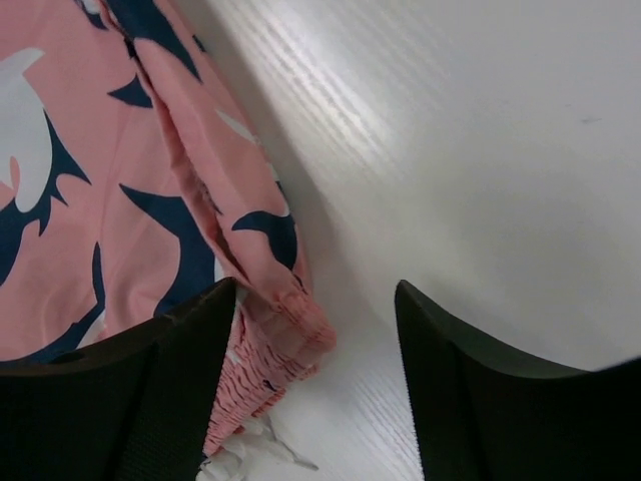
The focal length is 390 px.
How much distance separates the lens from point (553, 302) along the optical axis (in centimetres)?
17.5

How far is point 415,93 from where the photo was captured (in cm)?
17.5

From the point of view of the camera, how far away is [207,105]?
144 millimetres

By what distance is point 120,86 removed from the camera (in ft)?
0.61

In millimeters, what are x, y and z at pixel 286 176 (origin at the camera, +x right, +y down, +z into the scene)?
(-21, -30, 195)

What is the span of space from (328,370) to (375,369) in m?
0.03

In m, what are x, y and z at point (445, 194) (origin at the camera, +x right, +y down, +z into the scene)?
(0.053, -0.019, 0.179)

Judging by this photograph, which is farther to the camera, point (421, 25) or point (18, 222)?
point (18, 222)

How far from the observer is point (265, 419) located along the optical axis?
0.22 m

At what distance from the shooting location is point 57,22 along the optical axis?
0.617ft

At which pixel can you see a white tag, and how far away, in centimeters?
(226, 460), 23.1 centimeters

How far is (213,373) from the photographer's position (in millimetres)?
124

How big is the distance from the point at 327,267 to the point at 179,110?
9.8cm

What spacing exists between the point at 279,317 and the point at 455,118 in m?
0.11

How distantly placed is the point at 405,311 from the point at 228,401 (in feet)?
0.31

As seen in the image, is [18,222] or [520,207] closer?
[520,207]

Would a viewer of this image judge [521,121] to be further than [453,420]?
Yes

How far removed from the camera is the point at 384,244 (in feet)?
0.62
